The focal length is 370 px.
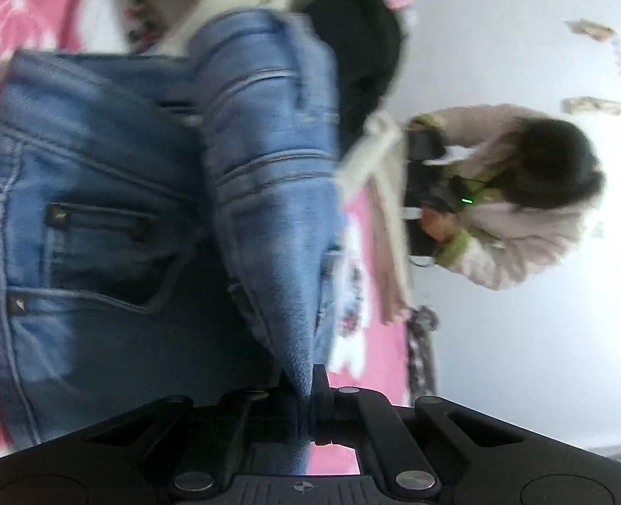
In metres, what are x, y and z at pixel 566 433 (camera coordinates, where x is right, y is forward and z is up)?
(1.485, 1.592, -0.992)

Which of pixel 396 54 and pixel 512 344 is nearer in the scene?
pixel 396 54

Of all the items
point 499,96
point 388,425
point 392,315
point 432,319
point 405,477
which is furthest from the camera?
point 499,96

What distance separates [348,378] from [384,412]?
1.378ft

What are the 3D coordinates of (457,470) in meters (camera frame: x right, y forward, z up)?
(0.032, 0.065, -0.045)

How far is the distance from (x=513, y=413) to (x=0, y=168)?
2.21m

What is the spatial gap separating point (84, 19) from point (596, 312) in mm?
2124

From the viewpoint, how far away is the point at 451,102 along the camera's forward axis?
1560 millimetres

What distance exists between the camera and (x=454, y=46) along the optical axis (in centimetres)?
148.9

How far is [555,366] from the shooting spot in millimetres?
1597

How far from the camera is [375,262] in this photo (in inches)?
27.54

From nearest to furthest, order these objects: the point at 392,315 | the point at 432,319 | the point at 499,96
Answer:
the point at 392,315, the point at 432,319, the point at 499,96

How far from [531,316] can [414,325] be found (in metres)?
1.01

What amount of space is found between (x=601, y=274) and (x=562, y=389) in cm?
65.0

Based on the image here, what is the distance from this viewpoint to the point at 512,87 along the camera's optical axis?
1451mm

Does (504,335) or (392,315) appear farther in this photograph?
(504,335)

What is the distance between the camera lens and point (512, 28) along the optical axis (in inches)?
54.01

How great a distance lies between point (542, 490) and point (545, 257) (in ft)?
3.50

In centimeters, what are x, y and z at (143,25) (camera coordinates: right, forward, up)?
(-9.5, 17.3, 13.4)

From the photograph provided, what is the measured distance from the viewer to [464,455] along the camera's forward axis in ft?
0.21

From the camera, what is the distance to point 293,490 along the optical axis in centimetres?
5.7

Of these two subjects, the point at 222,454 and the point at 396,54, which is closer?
the point at 222,454

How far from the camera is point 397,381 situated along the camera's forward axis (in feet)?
2.71
